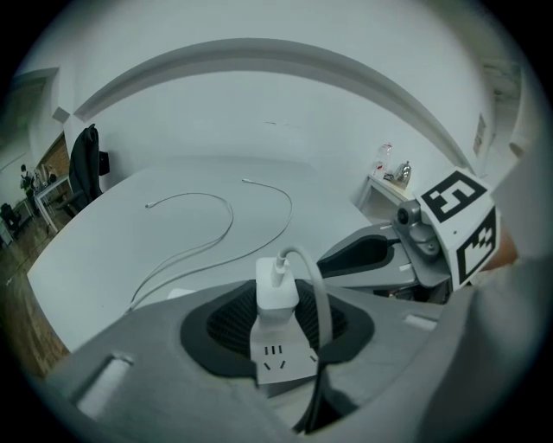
Straight-line distance, the surface at (x=229, y=189) to the surface at (x=243, y=257): 26 cm.
From the camera's viewpoint, the farther of the surface at (x=364, y=281) and the surface at (x=282, y=144) is the surface at (x=282, y=144).
The surface at (x=259, y=147) appears at a camera distance of 86 cm.
The distance from the camera to the surface at (x=385, y=179) comes out to 93 cm.
Seen from the camera, the surface at (x=243, y=257) lies at a depth of 20 cm.
The Euclidean distance from the surface at (x=385, y=179) to the surface at (x=364, y=281) measures 129 cm.
